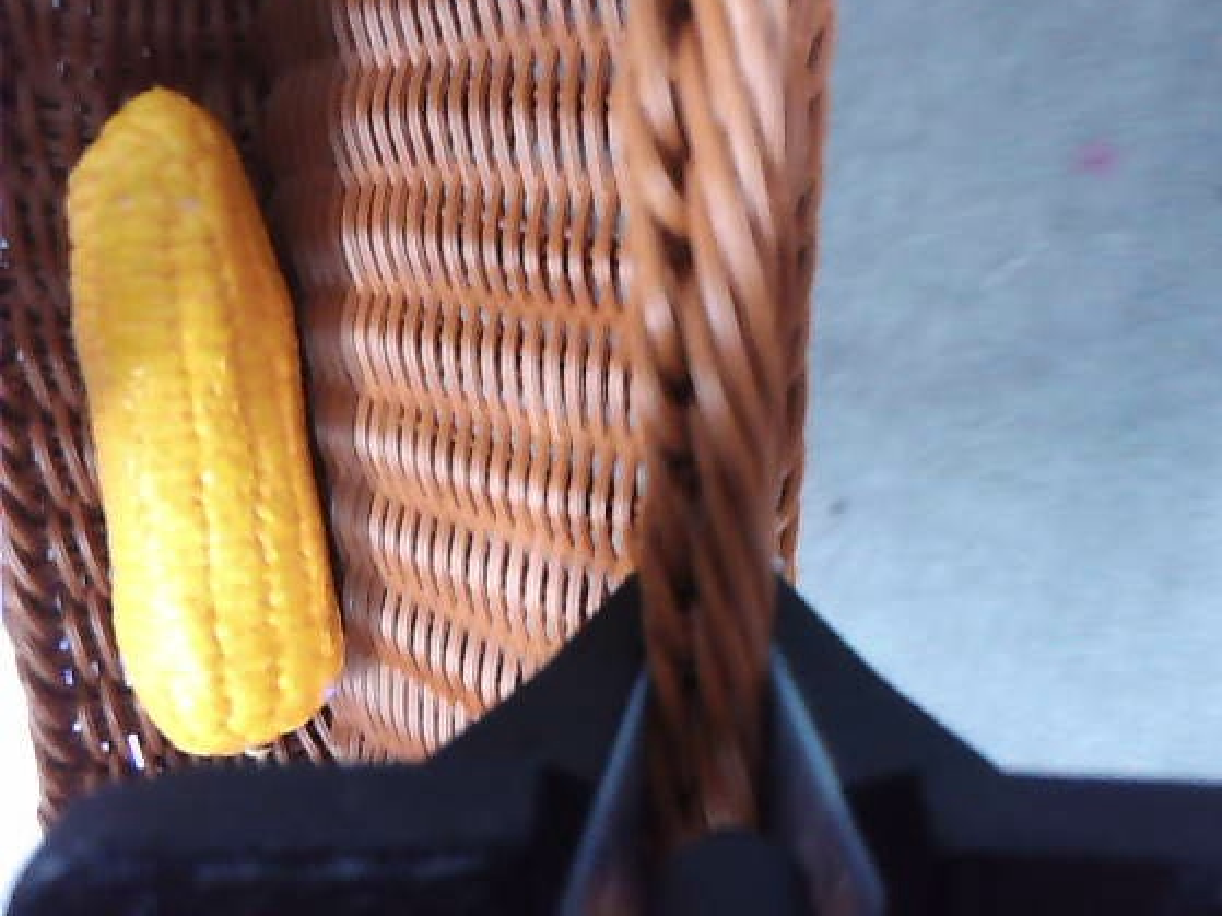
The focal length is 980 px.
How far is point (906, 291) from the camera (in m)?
0.317
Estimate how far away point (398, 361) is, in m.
0.194
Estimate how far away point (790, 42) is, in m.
0.091
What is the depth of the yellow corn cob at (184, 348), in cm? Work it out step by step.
True size ≈ 13.0 cm
Endpoints: (145, 96), (246, 746)
Apparent size = sqrt((246 - 145)^2 + (746 - 96)^2) = 658 px
Depth = focal length * true size / apparent size = 980 * 13.0 / 658 = 19.4 cm
